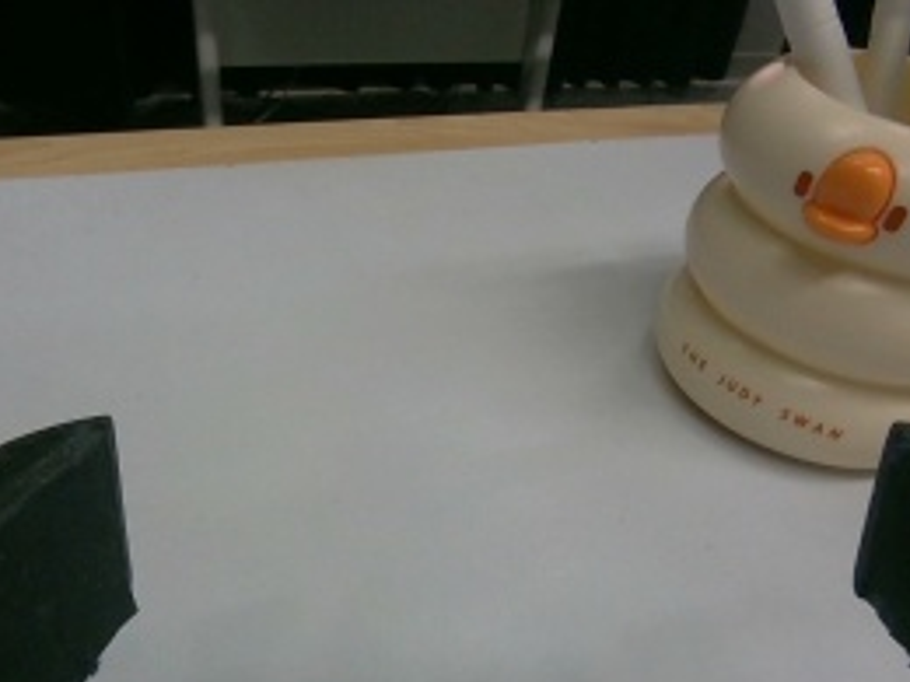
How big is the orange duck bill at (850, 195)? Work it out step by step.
Physical span ≈ 2.1 cm
Edge pixels: (850, 152), (850, 243)
Span in the image = 243 − 152 = 91 px
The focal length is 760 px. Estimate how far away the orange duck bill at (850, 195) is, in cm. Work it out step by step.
Depth = focal length × physical span ÷ span in the image = 760 × 2.1 ÷ 91 = 17.5 cm
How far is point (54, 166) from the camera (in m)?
0.381
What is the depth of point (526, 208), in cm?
35.2
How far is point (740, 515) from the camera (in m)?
0.217
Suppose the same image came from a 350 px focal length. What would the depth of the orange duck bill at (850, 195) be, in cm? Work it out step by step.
Depth = focal length × physical span ÷ span in the image = 350 × 2.1 ÷ 91 = 8.1 cm
